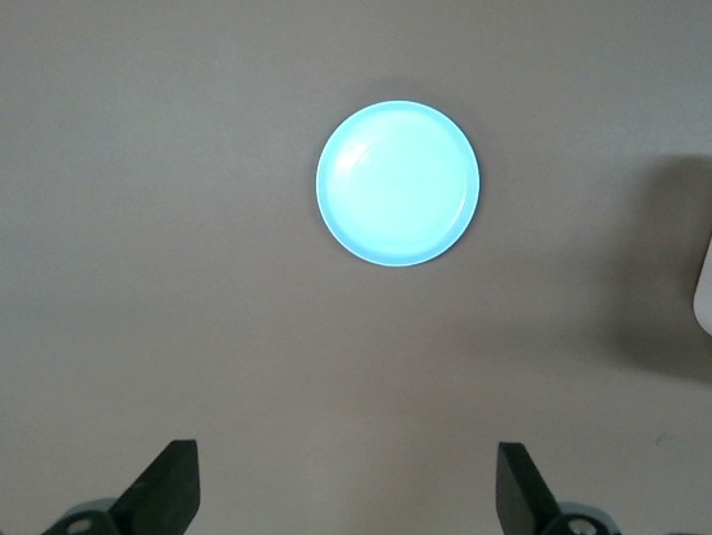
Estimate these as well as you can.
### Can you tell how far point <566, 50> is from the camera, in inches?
approximately 21.8 in

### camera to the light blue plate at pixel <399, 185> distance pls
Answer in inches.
approximately 23.3 in

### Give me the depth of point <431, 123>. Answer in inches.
approximately 22.5 in

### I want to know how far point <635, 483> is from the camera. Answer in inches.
approximately 24.2 in

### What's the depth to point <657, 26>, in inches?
approximately 21.2 in

